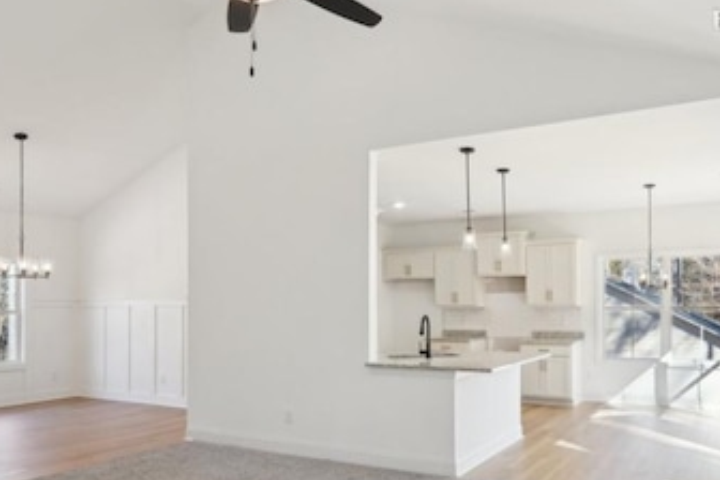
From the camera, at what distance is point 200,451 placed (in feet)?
17.7

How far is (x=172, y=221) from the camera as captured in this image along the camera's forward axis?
8823 mm

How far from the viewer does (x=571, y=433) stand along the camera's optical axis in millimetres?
5526

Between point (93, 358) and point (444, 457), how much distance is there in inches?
273

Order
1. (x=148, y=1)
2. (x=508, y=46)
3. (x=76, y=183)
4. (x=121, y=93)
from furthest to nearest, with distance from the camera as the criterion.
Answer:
(x=76, y=183) > (x=121, y=93) > (x=148, y=1) > (x=508, y=46)

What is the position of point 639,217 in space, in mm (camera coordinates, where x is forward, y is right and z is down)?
(7329, 3680, -297)

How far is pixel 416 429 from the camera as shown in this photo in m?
4.52

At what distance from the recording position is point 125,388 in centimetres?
909

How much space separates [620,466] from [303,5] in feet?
15.2

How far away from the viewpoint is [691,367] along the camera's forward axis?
672cm

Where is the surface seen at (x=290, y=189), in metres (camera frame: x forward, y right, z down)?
(5.42, -0.55, -0.41)

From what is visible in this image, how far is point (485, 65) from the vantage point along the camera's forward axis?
439cm

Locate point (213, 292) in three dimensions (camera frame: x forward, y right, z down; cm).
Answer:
(585, -130, 52)

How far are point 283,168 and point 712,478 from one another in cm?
429

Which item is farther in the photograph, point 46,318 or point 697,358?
point 46,318

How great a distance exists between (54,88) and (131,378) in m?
4.20

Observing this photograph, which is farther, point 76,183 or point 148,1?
point 76,183

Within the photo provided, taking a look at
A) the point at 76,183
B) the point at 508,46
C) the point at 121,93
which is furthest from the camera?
the point at 76,183

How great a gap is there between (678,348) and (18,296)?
9.10 m

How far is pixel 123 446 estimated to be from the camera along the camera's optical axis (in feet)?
19.5

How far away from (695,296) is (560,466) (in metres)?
3.82

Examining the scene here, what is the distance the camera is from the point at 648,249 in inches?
283
